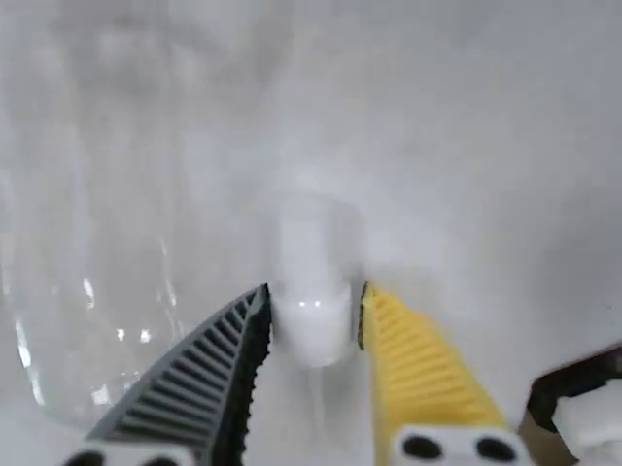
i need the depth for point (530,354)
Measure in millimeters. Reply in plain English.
Point (530,354) has a depth from the camera of 131 millimeters.

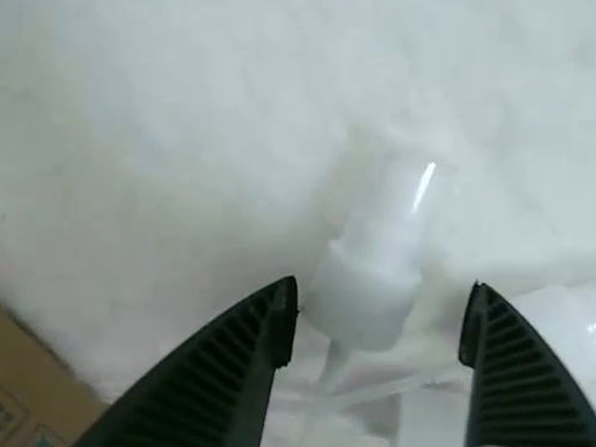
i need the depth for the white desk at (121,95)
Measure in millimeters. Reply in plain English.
The white desk at (121,95) has a depth from the camera of 143 millimeters.

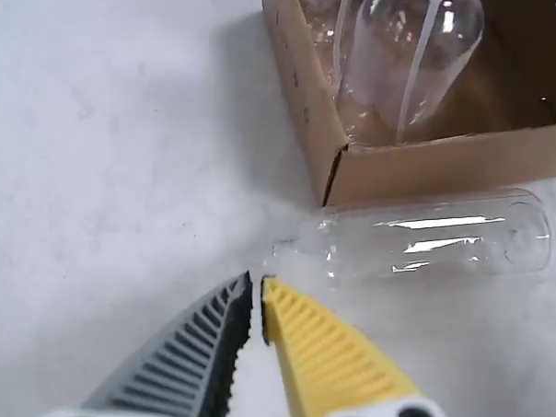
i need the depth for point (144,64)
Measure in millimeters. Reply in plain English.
Point (144,64) has a depth from the camera of 233 millimeters.

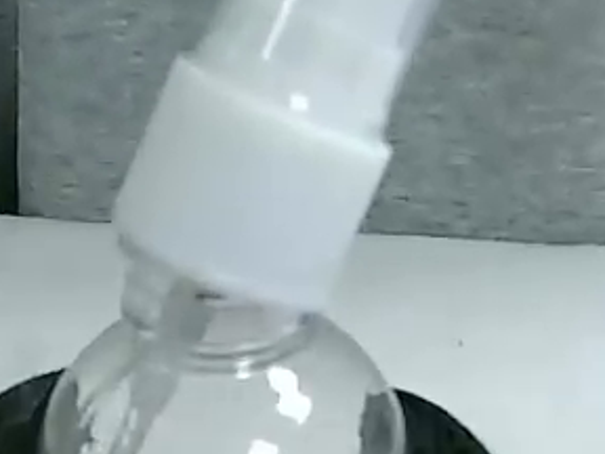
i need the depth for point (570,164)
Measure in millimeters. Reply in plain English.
Point (570,164) has a depth from the camera of 269 millimeters.

